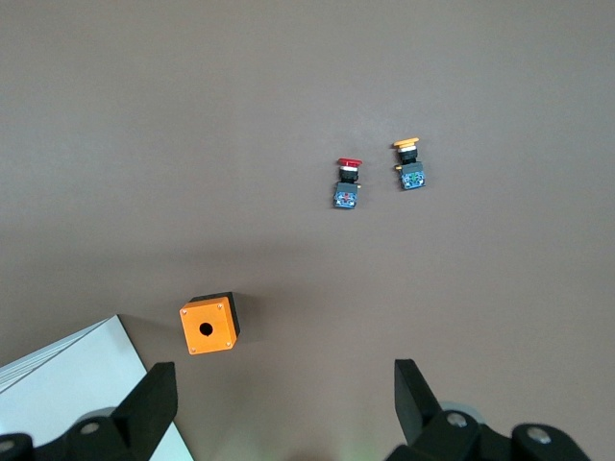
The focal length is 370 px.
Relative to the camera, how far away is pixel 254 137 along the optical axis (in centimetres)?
60.6

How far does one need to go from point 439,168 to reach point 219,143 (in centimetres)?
36.1

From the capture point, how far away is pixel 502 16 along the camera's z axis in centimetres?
56.9

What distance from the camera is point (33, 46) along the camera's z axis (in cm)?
59.4

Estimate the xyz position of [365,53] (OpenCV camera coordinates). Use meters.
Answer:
(0.088, -0.281, 0.582)

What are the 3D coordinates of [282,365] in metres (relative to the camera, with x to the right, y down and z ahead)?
(-0.049, 0.237, 0.658)

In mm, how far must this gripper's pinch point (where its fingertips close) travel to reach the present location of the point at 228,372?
551

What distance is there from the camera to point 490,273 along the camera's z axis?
625 mm

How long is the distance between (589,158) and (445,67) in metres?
0.277

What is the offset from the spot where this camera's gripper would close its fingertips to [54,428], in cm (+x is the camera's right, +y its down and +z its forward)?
(-29.5, 17.6, 27.8)

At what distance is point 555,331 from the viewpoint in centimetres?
63.6

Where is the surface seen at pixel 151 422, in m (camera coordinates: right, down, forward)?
(-0.054, 0.065, 0.126)

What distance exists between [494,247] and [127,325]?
0.648m

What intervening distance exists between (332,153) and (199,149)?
8.58 inches

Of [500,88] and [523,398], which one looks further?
[523,398]

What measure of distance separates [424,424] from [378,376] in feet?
1.911

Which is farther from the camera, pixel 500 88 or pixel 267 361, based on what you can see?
pixel 267 361

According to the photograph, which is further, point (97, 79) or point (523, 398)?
point (523, 398)

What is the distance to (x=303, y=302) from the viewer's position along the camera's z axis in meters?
0.641

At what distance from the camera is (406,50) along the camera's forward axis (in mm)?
580

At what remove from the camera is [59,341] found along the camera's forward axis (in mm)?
644

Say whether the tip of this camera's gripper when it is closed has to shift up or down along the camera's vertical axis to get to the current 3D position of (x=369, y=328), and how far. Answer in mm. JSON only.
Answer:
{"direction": "down", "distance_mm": 108}

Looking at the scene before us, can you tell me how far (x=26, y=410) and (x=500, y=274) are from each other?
0.688m

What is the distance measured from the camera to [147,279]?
0.643m

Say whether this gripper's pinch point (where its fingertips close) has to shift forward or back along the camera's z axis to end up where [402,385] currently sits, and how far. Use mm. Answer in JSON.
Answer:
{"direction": "back", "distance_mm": 26}
